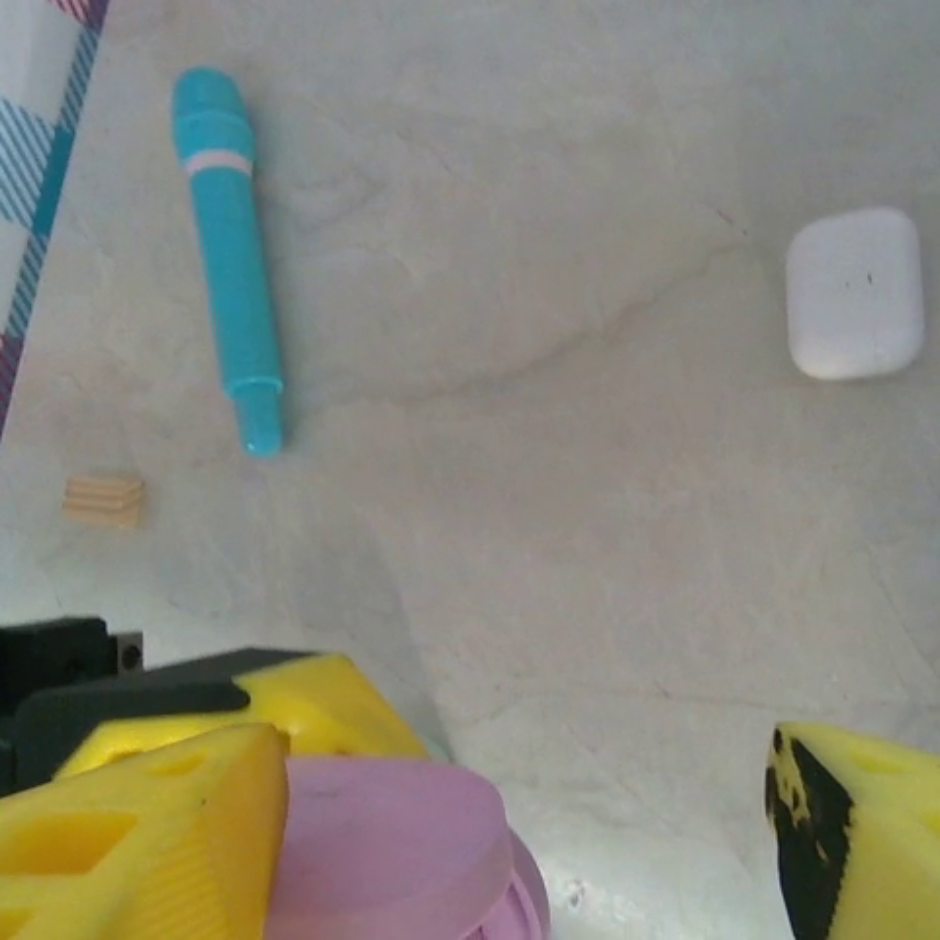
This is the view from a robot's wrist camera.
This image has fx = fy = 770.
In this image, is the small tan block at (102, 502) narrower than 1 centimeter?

no

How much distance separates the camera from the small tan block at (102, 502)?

478 millimeters

